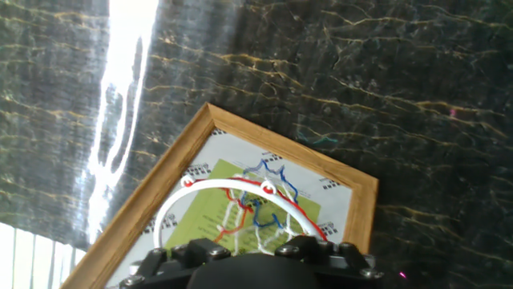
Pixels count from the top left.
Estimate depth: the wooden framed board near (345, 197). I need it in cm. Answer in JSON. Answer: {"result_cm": 47.1}
